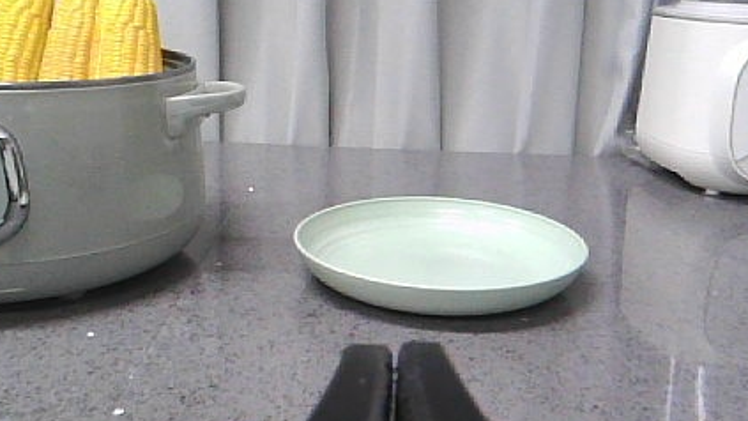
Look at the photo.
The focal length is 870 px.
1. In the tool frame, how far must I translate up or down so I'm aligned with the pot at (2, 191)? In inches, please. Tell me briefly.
You'd move 3.8 inches down.
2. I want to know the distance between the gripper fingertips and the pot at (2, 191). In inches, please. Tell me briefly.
Distance is 15.9 inches.
